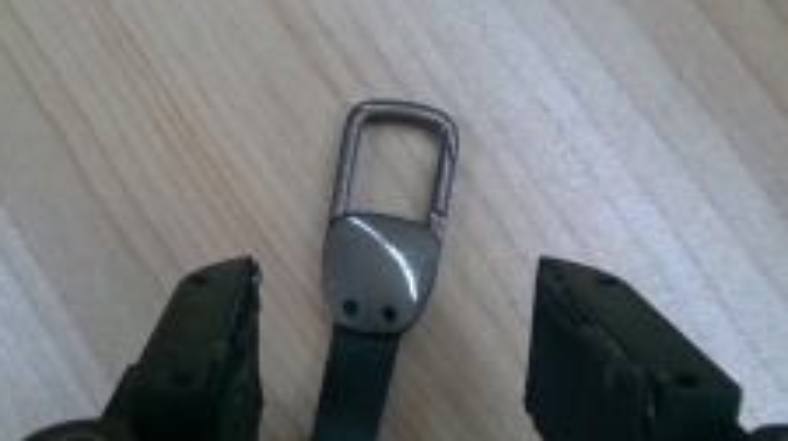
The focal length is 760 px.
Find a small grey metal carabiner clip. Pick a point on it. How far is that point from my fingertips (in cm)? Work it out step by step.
Where the fingertips would meet: pixel (391, 320), depth ≈ 11.2 cm
Small grey metal carabiner clip: pixel (379, 250), depth ≈ 13.4 cm
Ahead = object depth − fingertip depth = 13.4 − 11.2 = 2.2 cm
Right of the fingertips ≈ 0.0 cm
Down from the fingertips ≈ -1.1 cm
Straight-line distance = √(ahead² + right² + down²) = √(2.2² + 0.0² + (-1.1)²) = 2.5 cm
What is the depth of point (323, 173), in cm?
14.5
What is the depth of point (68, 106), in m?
0.150
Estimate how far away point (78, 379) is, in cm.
14.7
